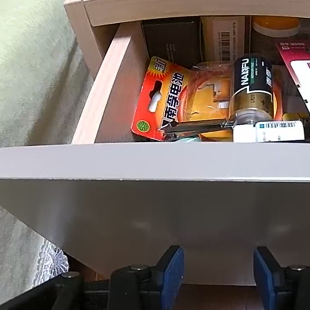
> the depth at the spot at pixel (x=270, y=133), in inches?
6.7 inches
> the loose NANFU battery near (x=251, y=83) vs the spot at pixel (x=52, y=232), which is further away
the loose NANFU battery near (x=251, y=83)
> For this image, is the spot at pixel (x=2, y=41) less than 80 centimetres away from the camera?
yes
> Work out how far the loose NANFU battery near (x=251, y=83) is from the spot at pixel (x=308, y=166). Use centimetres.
12.4 centimetres
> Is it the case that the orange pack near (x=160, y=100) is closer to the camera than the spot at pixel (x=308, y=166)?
no
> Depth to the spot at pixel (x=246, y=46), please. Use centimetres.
22.1 centimetres
